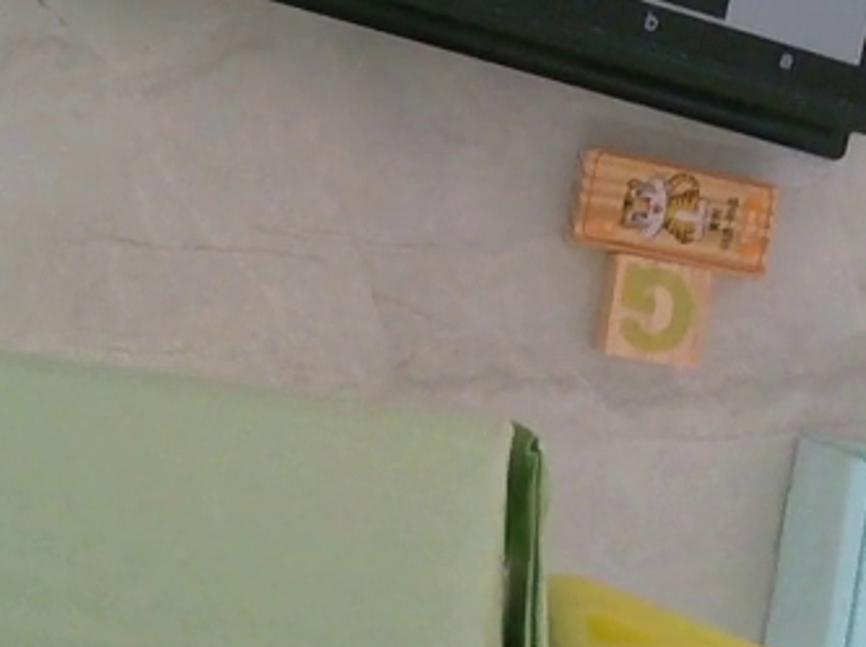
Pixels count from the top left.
The wooden block near (659,211) wider than 1.3 centimetres?
Yes.
Does the wooden block near (659,211) need to be pushed right or left to be horizontally centred in the photo?
left
